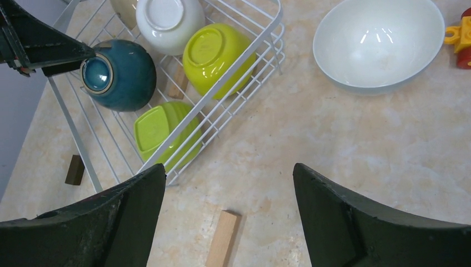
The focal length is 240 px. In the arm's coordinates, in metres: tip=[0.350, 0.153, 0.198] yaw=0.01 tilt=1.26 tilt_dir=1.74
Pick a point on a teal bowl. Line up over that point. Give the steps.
Teal bowl: at (118, 75)
Spot straight below the gripper: (292, 196)
Offset right in the picture ≈ -0.221 m
Offset up in the picture ≈ 0.173 m
Picture right, in the arm's axes = (cos(yaw), sin(yaw)) = (cos(0.01), sin(0.01)) = (1.000, 0.010)
Picture up, in the arm's axes = (-sin(yaw), cos(yaw)) = (-0.010, 1.000)
Move = offset right * picture right + offset up * picture up = -0.221 * (1.000, 0.010) + 0.173 * (-0.010, 1.000) = (-0.223, 0.171) m
Goal = tip + move = (0.350, 0.153) + (-0.223, 0.171) = (0.127, 0.324) m
Length of the move = sqrt((-0.223)^2 + 0.171^2) = 0.281 m
Lined up before moving (within 0.02 m)? 0.281 >= 0.02, so no
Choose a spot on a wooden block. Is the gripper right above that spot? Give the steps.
Wooden block: at (229, 218)
Spot straight below the gripper: (292, 196)
Offset right in the picture ≈ -0.082 m
Offset up in the picture ≈ -0.026 m
Picture right, in the arm's axes = (cos(yaw), sin(yaw)) = (cos(0.01), sin(0.01)) = (1.000, 0.010)
Picture up, in the arm's axes = (-sin(yaw), cos(yaw)) = (-0.010, 1.000)
Move = offset right * picture right + offset up * picture up = -0.082 * (1.000, 0.010) + (-0.026) * (-0.010, 1.000) = (-0.082, -0.027) m
Goal = tip + move = (0.350, 0.153) + (-0.082, -0.027) = (0.268, 0.126) m
Length of the move = sqrt((-0.082)^2 + (-0.027)^2) = 0.086 m
Lined up (within 0.02 m)? 0.086 >= 0.02, so no
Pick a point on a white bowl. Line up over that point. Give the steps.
White bowl: at (380, 36)
Spot straight below the gripper: (292, 196)
Offset right in the picture ≈ 0.125 m
Offset up in the picture ≈ 0.174 m
Picture right, in the arm's axes = (cos(yaw), sin(yaw)) = (cos(0.01), sin(0.01)) = (1.000, 0.010)
Picture up, in the arm's axes = (-sin(yaw), cos(yaw)) = (-0.010, 1.000)
Move = offset right * picture right + offset up * picture up = 0.125 * (1.000, 0.010) + 0.174 * (-0.010, 1.000) = (0.123, 0.175) m
Goal = tip + move = (0.350, 0.153) + (0.123, 0.175) = (0.473, 0.328) m
Length of the move = sqrt(0.123^2 + 0.175^2) = 0.214 m
Lined up before moving (within 0.02 m)? 0.214 >= 0.02, so no
